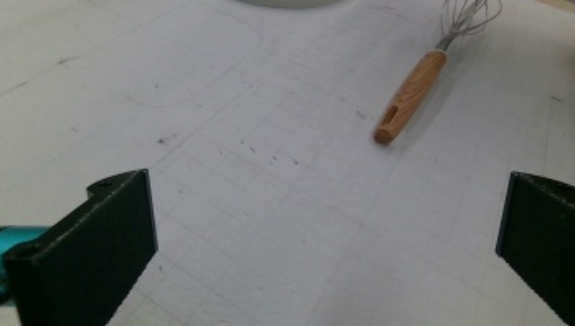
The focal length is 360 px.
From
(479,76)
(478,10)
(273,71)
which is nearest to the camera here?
(273,71)

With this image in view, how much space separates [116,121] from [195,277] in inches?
5.05

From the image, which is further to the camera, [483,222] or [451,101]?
[451,101]

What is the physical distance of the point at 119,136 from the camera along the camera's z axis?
0.774 feet

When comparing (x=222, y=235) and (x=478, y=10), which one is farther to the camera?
(x=478, y=10)

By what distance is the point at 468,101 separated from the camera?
1.050ft

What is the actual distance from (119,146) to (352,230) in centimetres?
15.6

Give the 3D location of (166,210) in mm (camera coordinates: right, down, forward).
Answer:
(-69, 27, 203)

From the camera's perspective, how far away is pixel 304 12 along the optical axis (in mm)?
393

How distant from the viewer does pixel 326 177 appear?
0.236 meters

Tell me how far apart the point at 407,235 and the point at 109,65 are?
0.836ft

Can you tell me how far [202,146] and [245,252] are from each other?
0.083m

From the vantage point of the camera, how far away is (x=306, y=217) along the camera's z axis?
0.213 m

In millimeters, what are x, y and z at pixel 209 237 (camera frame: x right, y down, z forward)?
(-43, 41, 196)

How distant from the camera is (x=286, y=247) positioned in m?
0.198

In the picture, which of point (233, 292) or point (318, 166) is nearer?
point (233, 292)

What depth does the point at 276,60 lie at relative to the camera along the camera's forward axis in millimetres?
321

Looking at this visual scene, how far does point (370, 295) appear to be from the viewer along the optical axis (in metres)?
0.185

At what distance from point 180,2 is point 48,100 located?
18.0 cm

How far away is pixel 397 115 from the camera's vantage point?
0.264m

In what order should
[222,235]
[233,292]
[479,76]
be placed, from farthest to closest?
1. [479,76]
2. [222,235]
3. [233,292]

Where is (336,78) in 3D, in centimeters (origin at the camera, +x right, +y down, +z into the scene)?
(4.3, -7.4, 31.6)

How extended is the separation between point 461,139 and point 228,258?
205 mm
